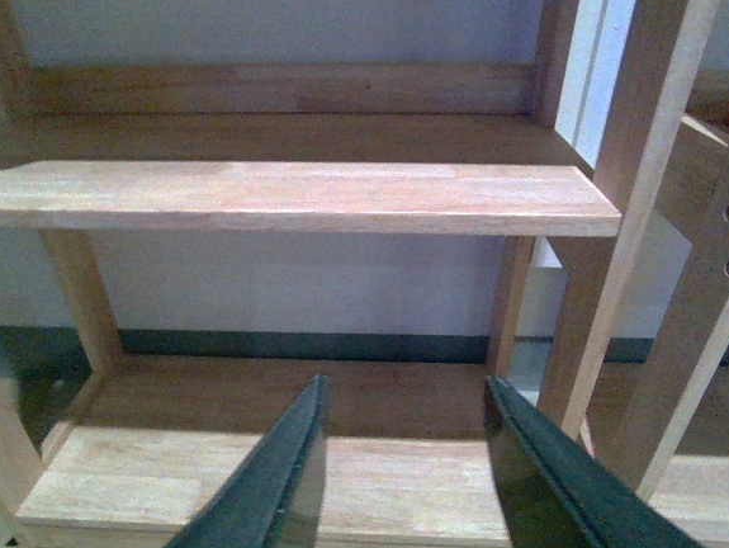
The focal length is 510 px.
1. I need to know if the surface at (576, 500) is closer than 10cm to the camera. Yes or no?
yes
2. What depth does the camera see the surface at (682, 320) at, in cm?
around 43.6cm
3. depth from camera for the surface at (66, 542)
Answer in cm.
around 63.6cm
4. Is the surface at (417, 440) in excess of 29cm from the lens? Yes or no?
yes
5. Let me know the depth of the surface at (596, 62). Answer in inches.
around 20.1in
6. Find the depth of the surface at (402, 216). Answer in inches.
around 14.8in
